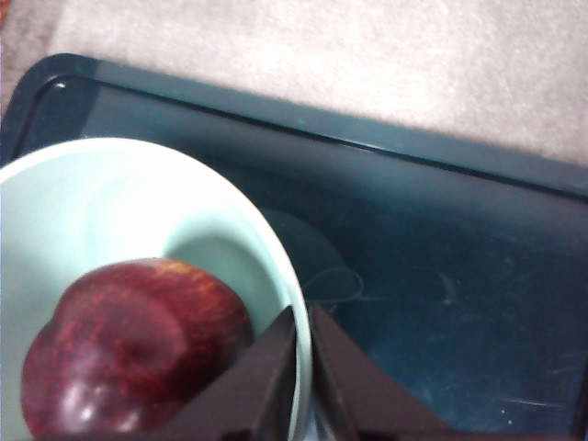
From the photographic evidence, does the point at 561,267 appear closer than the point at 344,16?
Yes

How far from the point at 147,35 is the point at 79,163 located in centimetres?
9.7

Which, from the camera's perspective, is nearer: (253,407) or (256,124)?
(253,407)

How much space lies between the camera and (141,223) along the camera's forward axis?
14.5 centimetres

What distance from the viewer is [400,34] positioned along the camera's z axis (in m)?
0.165

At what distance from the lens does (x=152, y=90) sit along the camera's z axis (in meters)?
0.180

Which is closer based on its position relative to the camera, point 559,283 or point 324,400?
point 324,400

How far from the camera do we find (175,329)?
0.109 metres

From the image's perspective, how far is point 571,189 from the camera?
13.8 centimetres

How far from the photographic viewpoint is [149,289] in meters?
0.113

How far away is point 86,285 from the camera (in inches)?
4.47

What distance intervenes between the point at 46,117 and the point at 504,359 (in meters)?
0.216

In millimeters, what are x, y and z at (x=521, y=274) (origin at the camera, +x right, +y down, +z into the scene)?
(74, 18, 140)

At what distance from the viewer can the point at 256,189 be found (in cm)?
16.6

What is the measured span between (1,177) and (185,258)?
6.0 centimetres

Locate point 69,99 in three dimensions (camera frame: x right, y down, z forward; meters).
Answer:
(-0.107, -0.055, 0.192)

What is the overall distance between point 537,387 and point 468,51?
0.397ft
